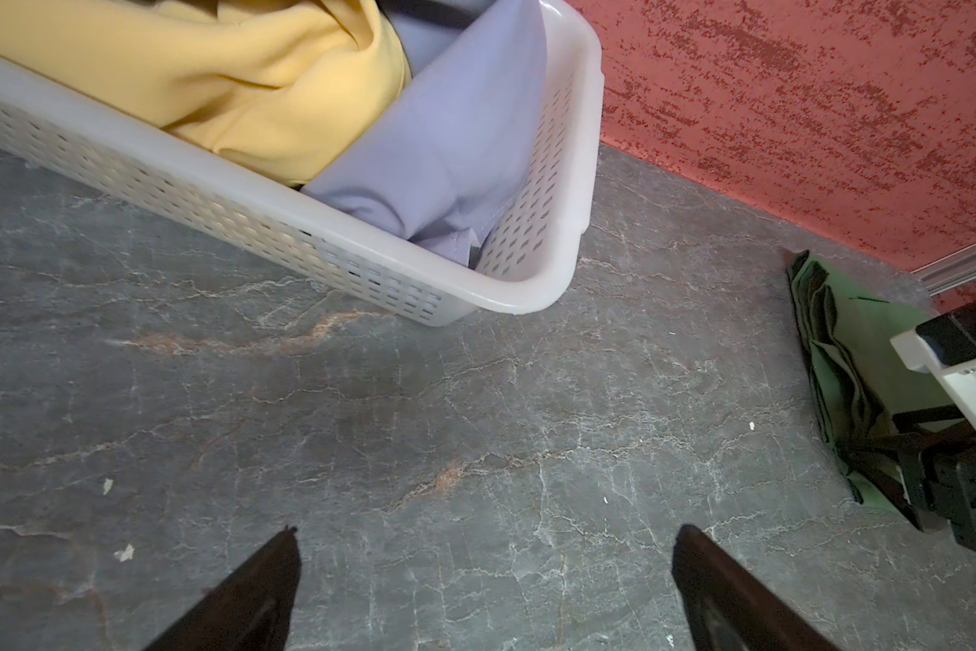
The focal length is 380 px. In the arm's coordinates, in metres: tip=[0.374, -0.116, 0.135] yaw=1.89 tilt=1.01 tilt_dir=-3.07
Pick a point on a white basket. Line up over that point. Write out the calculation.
White basket: at (569, 174)
Where the gripper would land: (401, 549)
Gap right in the picture ≈ 0.055 m
Gap up in the picture ≈ 0.165 m
Picture right, in the arm's axes = (cos(yaw), sin(yaw)) = (cos(1.89), sin(1.89)) = (-0.314, 0.949)
Picture up, in the arm's axes = (-sin(yaw), cos(yaw)) = (-0.949, -0.314)
Move = gap right × picture right + gap up × picture up = 0.055 × (-0.314, 0.949) + 0.165 × (-0.949, -0.314) = (-0.174, 0.000) m
Target = tip + move = (0.374, -0.116) + (-0.174, 0.000) = (0.200, -0.116) m
Distance to move = √((-0.174)² + 0.000²) = 0.174 m
Lined up before moving (within 0.02 m)? 0.174 ≥ 0.02, so no
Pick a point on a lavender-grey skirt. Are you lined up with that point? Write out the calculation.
Lavender-grey skirt: at (461, 144)
Where the gripper would land: (401, 549)
Gap right in the picture ≈ -0.009 m (as if seen from straight overhead; perspective puts the point's pixel right of the landing spot)
Gap up in the picture ≈ 0.148 m
Picture right, in the arm's axes = (cos(yaw), sin(yaw)) = (cos(1.89), sin(1.89)) = (-0.314, 0.949)
Picture up, in the arm's axes = (-sin(yaw), cos(yaw)) = (-0.949, -0.314)
Move = gap right × picture right + gap up × picture up = -0.009 × (-0.314, 0.949) + 0.148 × (-0.949, -0.314) = (-0.138, -0.055) m
Target = tip + move = (0.374, -0.116) + (-0.138, -0.055) = (0.236, -0.171) m
Distance to move = √((-0.138)² + (-0.055)²) = 0.149 m
Lined up (within 0.02 m)? 0.149 ≥ 0.02, so no
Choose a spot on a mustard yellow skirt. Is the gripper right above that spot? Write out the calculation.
Mustard yellow skirt: at (244, 76)
Where the gripper would land: (401, 549)
Gap right in the picture ≈ -0.094 m
Gap up in the picture ≈ 0.148 m
Picture right, in the arm's axes = (cos(yaw), sin(yaw)) = (cos(1.89), sin(1.89)) = (-0.314, 0.949)
Picture up, in the arm's axes = (-sin(yaw), cos(yaw)) = (-0.949, -0.314)
Move = gap right × picture right + gap up × picture up = -0.094 × (-0.314, 0.949) + 0.148 × (-0.949, -0.314) = (-0.111, -0.136) m
Target = tip + move = (0.374, -0.116) + (-0.111, -0.136) = (0.263, -0.252) m
Distance to move = √((-0.111)² + (-0.136)²) = 0.176 m
Lined up (within 0.02 m)? 0.176 ≥ 0.02, so no
